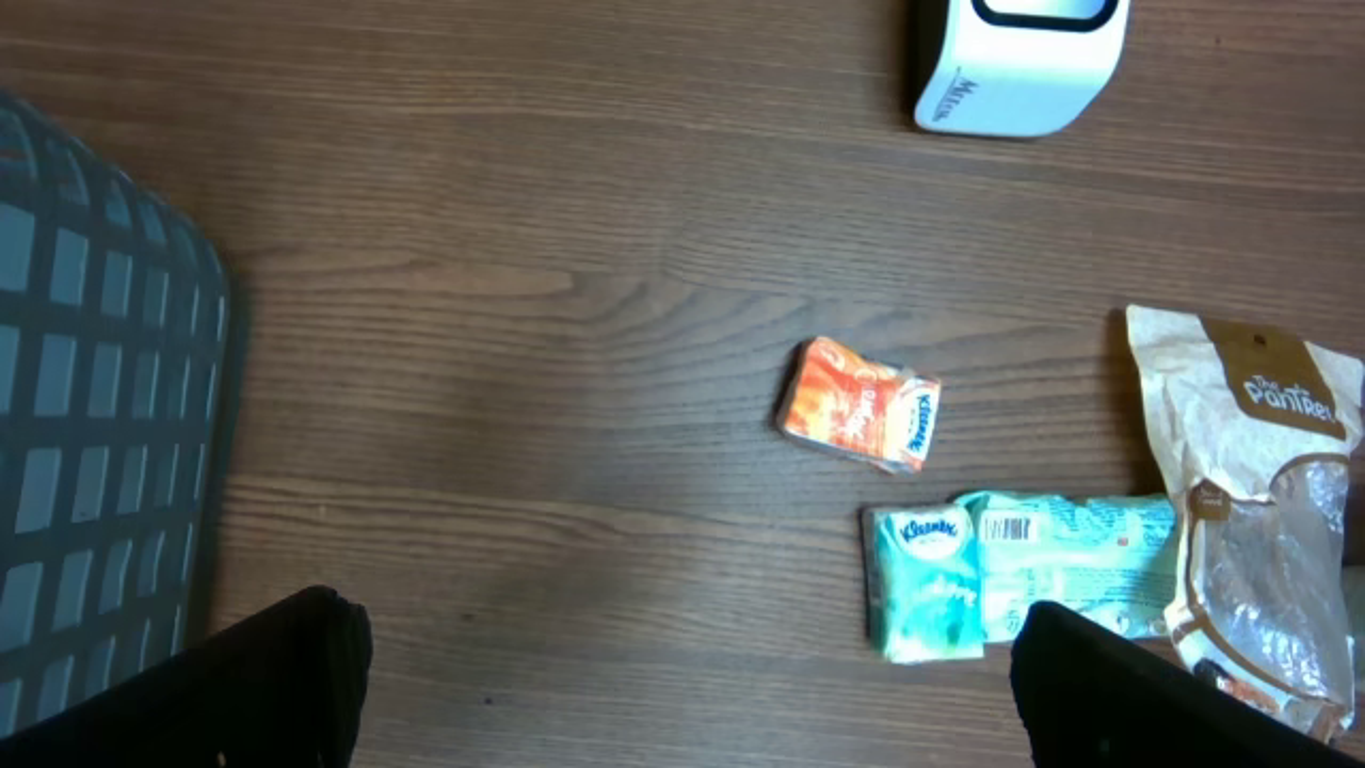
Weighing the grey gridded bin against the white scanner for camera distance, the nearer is the grey gridded bin.
